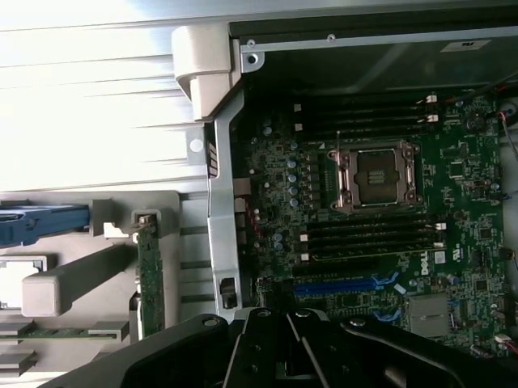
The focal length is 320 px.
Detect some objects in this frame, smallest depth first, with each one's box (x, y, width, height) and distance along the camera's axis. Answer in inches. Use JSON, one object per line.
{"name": "blue plastic part", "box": [0, 205, 90, 42], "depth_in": 9.0}
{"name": "green circuit board", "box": [135, 216, 30, 122], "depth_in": 12.1}
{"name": "blue plastic part", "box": [372, 272, 27, 13], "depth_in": 13.3}
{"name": "blue plastic part", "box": [373, 308, 28, 15], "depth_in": 13.5}
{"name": "silver square processor", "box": [328, 141, 94, 72], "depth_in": 13.6}
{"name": "green circuit board", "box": [232, 91, 279, 264], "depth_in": 13.7}
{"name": "silver square processor", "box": [409, 293, 40, 45], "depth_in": 13.7}
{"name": "blue plastic part", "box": [294, 279, 90, 18], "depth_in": 13.8}

